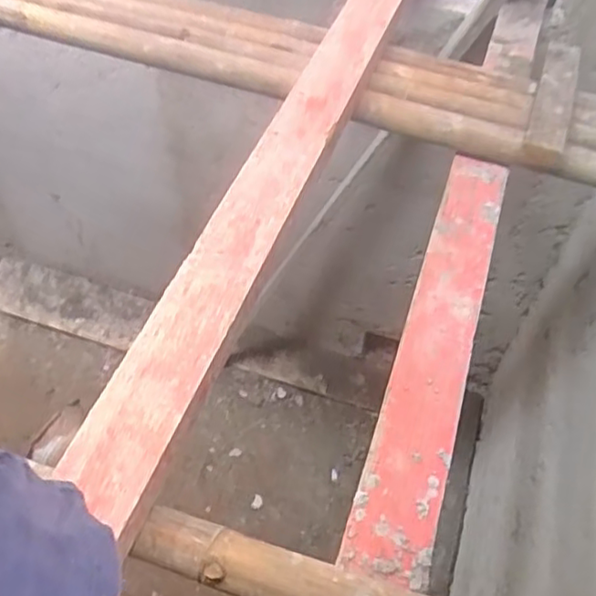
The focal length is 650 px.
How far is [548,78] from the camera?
3.605ft

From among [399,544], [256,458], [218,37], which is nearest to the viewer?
[399,544]

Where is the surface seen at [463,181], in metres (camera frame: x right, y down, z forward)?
(0.262, -0.185, 1.018)

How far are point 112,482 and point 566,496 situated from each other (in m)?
0.981

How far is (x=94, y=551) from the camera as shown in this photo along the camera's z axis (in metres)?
0.361

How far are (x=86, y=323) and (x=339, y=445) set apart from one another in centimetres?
119.2

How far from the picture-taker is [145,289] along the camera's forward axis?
9.213 feet

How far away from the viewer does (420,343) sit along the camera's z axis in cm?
83.7

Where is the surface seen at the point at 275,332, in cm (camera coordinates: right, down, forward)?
(-9.8, 14.8, 278.8)

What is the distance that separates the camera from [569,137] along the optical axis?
1008mm

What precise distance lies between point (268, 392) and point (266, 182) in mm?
1822

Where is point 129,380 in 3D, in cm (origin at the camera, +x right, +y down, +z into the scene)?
(-17.6, 8.6, 68.4)

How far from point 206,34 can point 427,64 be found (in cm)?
41.8

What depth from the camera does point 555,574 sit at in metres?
1.196

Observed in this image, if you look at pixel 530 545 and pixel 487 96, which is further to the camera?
pixel 530 545

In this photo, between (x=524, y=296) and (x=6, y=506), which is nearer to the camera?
(x=6, y=506)

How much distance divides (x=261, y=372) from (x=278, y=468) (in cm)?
39.5

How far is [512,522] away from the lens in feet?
5.492

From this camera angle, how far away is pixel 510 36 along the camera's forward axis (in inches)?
52.73

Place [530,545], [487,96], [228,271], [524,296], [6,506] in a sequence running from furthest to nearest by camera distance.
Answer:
[524,296]
[530,545]
[487,96]
[228,271]
[6,506]

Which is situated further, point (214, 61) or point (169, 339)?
point (214, 61)

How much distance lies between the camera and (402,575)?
65.8cm

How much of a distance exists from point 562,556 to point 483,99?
82.8cm
